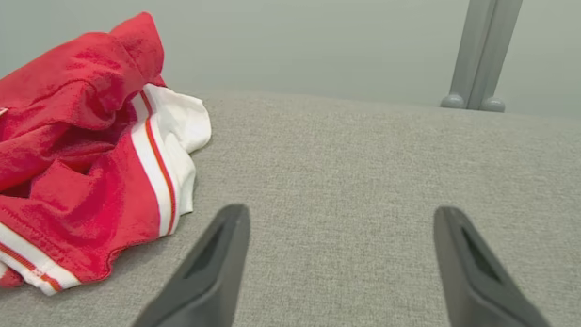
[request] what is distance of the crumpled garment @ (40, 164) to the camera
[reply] 26.5 cm
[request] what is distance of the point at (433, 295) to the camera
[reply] 23.5 cm
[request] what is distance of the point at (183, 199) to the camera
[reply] 29.2 cm
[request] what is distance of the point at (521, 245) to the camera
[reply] 26.4 cm
